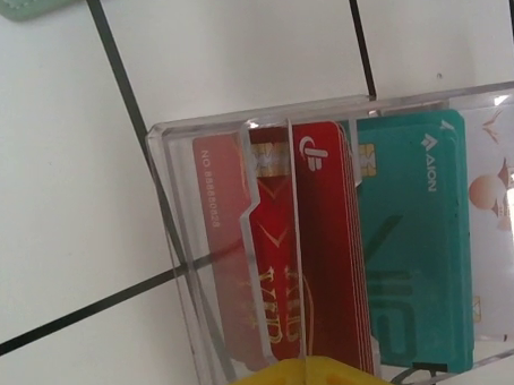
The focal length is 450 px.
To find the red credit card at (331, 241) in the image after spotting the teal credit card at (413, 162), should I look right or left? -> Left
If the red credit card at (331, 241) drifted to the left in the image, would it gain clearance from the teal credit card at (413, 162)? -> Yes
